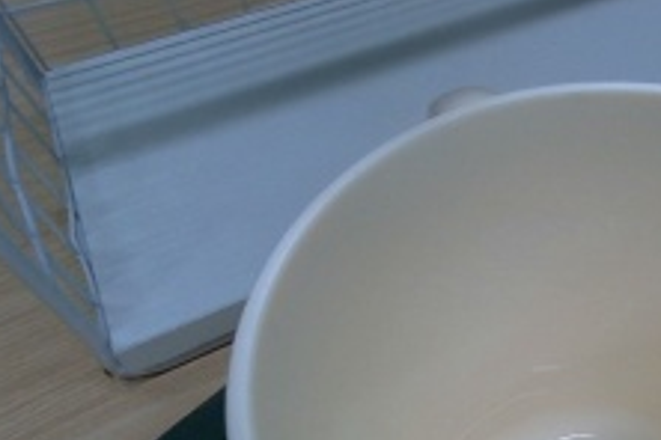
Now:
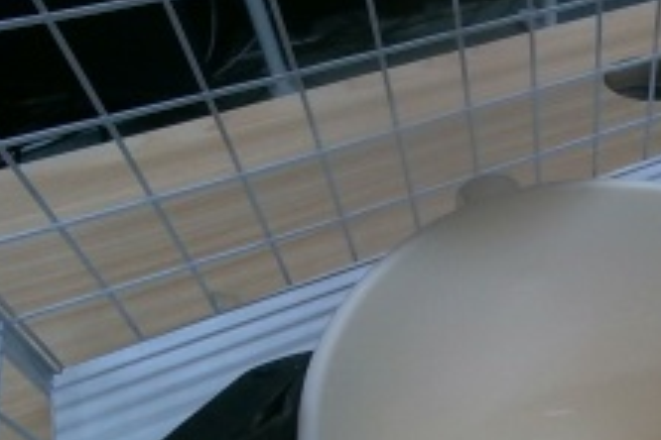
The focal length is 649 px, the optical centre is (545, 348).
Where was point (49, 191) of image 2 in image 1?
out of view
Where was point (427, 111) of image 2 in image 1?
out of view
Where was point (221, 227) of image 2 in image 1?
out of view
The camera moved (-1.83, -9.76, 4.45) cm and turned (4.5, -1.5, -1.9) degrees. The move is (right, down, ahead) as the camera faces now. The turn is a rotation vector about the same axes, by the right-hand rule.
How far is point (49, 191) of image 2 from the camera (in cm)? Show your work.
Same point in image 1: out of view, so can't triangulate
Depth by eye ≈ 29.5 cm
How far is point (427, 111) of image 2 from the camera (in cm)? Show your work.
Same point in image 1: out of view, so can't triangulate
Depth by eye ≈ 32.8 cm
